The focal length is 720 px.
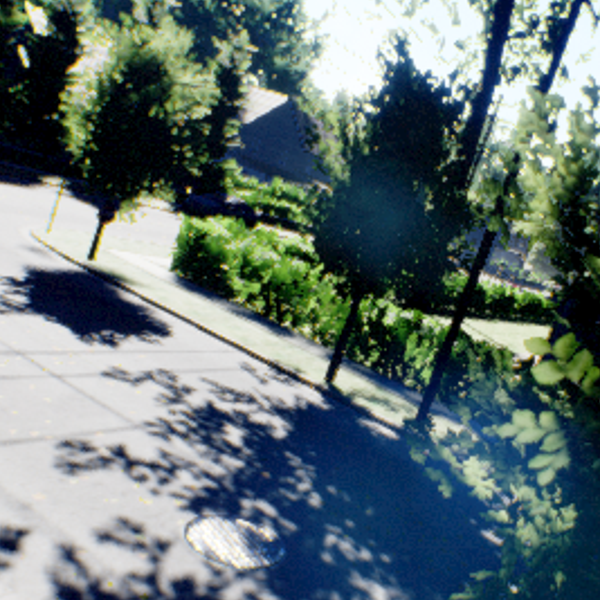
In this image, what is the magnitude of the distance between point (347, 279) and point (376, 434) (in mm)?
3841

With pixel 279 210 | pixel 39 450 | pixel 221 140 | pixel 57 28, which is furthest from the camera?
pixel 279 210

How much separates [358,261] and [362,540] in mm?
7504

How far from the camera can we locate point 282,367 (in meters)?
15.9

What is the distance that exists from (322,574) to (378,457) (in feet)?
14.8

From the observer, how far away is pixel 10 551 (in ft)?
23.0

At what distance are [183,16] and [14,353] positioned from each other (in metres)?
78.1

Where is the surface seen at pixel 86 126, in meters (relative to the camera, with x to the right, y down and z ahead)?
(-5.29, -4.42, 19.89)

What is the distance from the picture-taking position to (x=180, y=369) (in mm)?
13837

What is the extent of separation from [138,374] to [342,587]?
617 cm

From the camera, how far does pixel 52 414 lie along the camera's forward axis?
1023cm

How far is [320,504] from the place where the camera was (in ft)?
32.3

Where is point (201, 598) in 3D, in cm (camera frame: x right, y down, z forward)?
(-89, 286, 705)

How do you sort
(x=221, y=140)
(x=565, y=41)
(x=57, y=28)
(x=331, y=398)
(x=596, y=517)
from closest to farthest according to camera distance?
(x=596, y=517) → (x=565, y=41) → (x=331, y=398) → (x=57, y=28) → (x=221, y=140)

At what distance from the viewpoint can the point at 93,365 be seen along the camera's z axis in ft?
41.4

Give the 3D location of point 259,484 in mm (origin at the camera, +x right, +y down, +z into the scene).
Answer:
(-488, 2512, 9927)

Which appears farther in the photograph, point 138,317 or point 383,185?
point 138,317

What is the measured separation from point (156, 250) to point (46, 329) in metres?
11.7

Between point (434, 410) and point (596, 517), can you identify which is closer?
point (596, 517)

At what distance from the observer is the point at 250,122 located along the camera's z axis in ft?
246

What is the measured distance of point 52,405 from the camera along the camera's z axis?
10.5 metres

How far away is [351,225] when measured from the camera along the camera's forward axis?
14.9 metres

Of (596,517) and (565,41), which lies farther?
(565,41)
